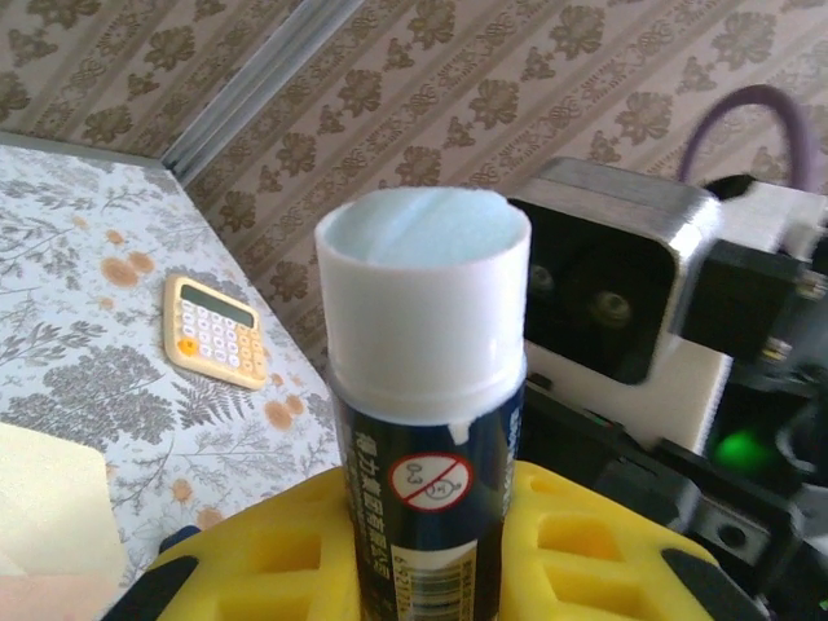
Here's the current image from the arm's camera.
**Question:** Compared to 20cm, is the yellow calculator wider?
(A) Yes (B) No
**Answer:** B

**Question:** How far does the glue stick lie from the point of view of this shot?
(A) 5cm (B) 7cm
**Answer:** A

